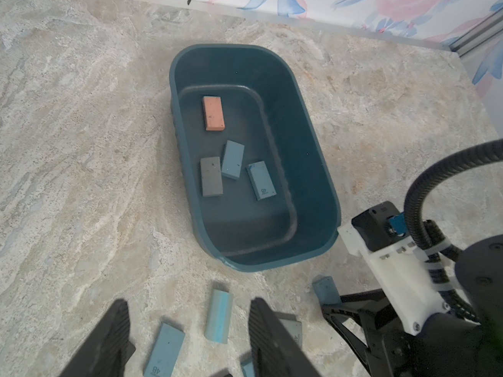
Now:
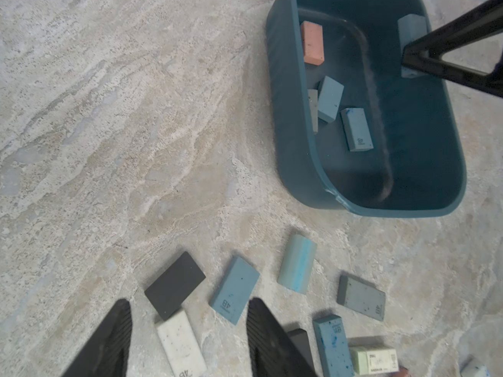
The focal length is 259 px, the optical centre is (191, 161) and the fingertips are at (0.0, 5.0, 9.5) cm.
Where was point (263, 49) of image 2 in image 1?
[172, 127]
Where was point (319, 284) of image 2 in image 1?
[243, 328]
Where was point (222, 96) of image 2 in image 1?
[139, 178]
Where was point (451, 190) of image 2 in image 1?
[331, 226]
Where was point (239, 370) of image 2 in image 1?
out of view
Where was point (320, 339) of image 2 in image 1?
out of view
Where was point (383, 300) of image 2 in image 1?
[299, 329]
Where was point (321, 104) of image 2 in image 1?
[225, 166]
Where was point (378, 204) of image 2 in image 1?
[283, 244]
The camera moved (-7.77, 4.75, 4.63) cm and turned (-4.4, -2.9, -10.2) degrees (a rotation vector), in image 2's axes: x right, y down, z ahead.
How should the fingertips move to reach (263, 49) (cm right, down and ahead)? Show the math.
Same point in image 1: (172, 127)
Lens distortion: small
With the camera's turn undone = (172, 127) rotated by (4.4, 2.9, 10.2) degrees = (193, 105)
Disparity in x = 193 - 263 = -70 px
Pixels from centre = 193 - 191 = 2 px
Depth = (focal length × move right - pixels from centre × move ahead) / disparity = (259 × (-7.77) - 2 × 4.63) / (-70) = (-2012.43 - 9.26) / (-70) = -2021.69 / (-70) = 28.9 cm
Right of the camera ≈ 8.1 cm
Down from the camera ≈ -11.7 cm
From the fingertips = (right, down, depth) - fingertips = (8.1, -11.7, 28.9) - (0.0, 5.0, 9.5) = (8.1, -16.7, 19.4) cm
Would closing now pinch that exact spot? no
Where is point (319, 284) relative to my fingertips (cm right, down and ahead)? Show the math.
Same point in image 1: (243, 328)
Lens distortion: small
With the camera's turn undone = (243, 328) rotated by (4.4, 2.9, 10.2) degrees = (226, 310)
Disparity in x = 226 - 319 = -93 px
Pixels from centre = 226 - 191 = 35 px
Depth = (focal length × move right - pixels from centre × move ahead) / disparity = (259 × (-7.77) - 35 × 4.63) / (-93) = (-2012.43 - 162.05) / (-93) = -2174.48 / (-93) = 23.4 cm
Right of the camera ≈ 11.6 cm
Down from the camera ≈ 10.4 cm
From the fingertips = (right, down, depth) - fingertips = (11.6, 10.4, 23.4) - (0.0, 5.0, 9.5) = (11.6, 5.4, 13.9) cm
Would closing now pinch that exact spot? no
